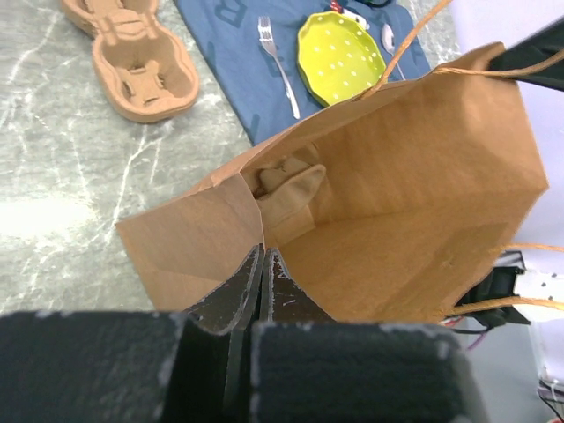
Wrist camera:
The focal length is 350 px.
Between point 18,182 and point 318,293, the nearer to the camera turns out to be point 318,293.
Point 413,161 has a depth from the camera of 33.3 cm.
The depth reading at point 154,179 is 43.1 cm.
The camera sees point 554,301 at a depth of 46.3 cm.
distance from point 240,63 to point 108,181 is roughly 25.3 cm
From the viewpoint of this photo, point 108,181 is 40.6 cm away.
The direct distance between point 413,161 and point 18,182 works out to 40.9 cm.
